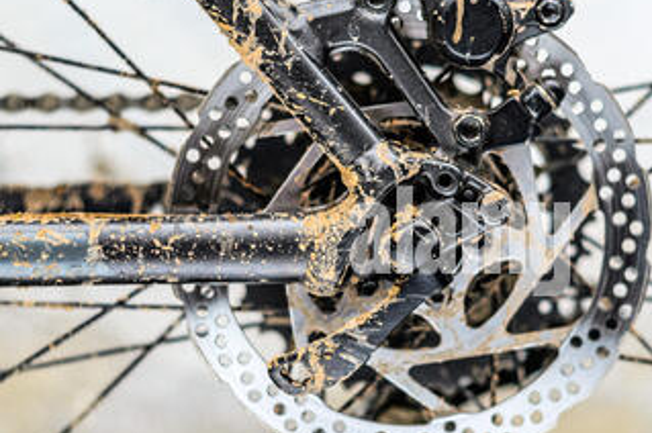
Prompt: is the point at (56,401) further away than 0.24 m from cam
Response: yes

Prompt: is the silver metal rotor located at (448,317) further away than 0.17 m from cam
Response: yes

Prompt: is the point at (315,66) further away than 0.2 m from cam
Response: yes

